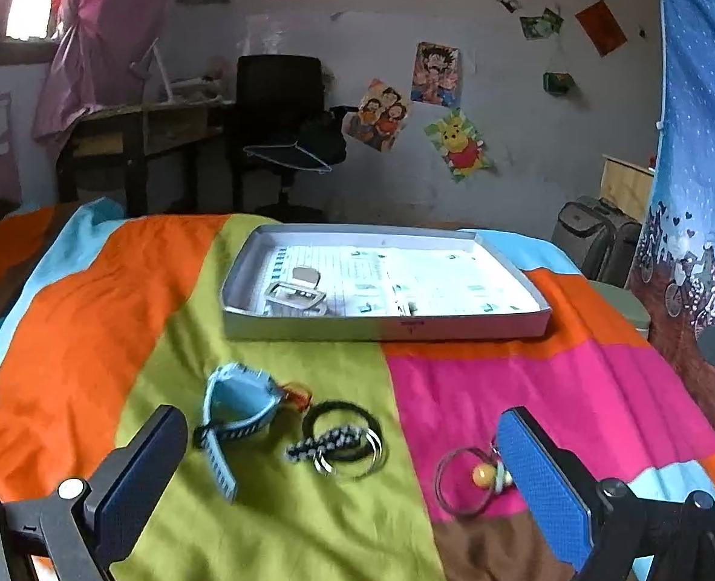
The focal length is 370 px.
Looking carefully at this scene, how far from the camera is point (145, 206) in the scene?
983 millimetres

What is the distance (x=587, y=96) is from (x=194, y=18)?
2.436 metres

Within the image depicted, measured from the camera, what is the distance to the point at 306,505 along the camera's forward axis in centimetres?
21.2

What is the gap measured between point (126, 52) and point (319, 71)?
40.31 inches

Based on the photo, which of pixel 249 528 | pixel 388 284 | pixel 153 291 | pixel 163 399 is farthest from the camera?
pixel 388 284

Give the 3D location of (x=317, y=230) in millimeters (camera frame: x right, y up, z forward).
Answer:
(-61, 92, 561)

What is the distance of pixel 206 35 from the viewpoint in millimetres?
1658

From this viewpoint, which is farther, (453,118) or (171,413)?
(453,118)

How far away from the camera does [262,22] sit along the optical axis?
1.655 metres

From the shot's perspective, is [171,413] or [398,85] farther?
[398,85]

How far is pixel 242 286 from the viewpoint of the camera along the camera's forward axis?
0.427 metres

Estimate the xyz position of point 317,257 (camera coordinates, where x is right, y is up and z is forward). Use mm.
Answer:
(-56, 46, 522)

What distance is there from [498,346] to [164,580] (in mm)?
365

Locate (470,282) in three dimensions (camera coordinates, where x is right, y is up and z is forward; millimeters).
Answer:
(152, 12, 485)

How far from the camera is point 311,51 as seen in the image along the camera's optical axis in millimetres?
1756

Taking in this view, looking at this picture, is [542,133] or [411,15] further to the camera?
[542,133]

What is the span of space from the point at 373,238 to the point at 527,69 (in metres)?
1.988

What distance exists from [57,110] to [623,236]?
1.909 meters

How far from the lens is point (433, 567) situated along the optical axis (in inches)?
7.07

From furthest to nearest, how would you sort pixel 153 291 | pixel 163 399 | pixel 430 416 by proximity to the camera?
pixel 153 291 > pixel 430 416 > pixel 163 399

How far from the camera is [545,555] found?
17.8 cm

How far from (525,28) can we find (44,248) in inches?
96.90

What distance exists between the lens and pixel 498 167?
2060 mm
